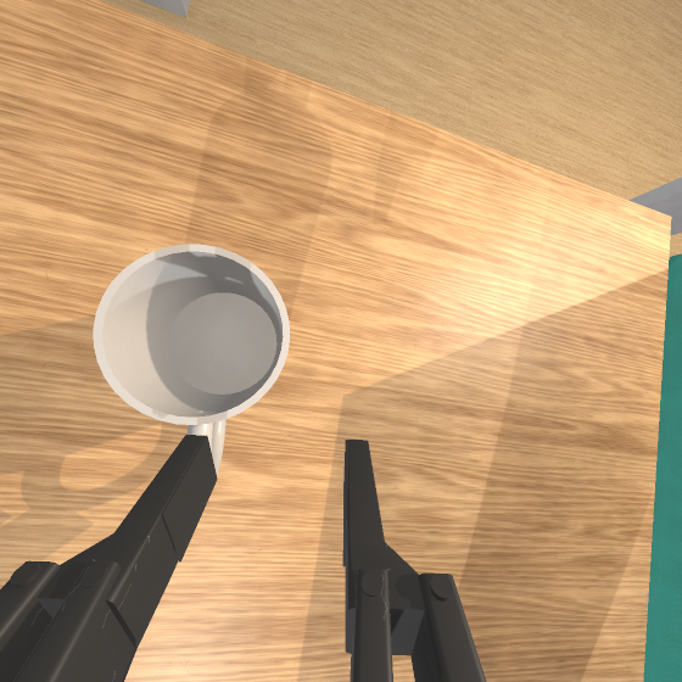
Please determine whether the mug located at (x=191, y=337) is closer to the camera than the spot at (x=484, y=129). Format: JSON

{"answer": true}

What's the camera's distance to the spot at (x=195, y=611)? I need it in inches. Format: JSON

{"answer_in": 7.3}

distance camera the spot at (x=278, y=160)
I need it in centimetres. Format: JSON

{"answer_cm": 21.5}

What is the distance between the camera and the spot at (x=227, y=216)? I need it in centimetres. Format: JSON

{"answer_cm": 20.4}

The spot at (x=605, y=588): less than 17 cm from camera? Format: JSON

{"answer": false}

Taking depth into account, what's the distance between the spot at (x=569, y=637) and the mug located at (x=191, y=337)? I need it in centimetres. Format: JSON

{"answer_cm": 37.7}

